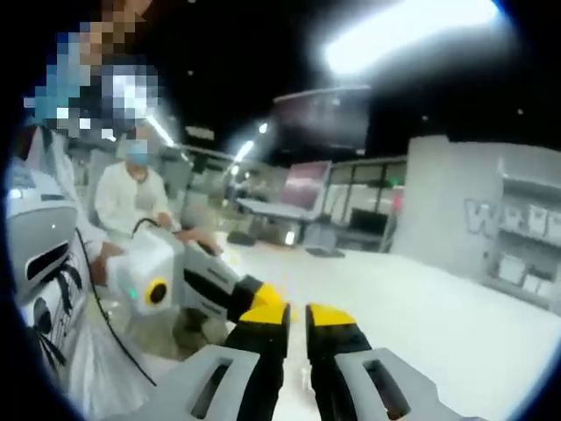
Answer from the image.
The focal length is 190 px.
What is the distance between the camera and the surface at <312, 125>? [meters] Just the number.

0.80

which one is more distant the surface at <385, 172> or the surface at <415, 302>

surface at <385, 172>

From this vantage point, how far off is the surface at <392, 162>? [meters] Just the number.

3.45

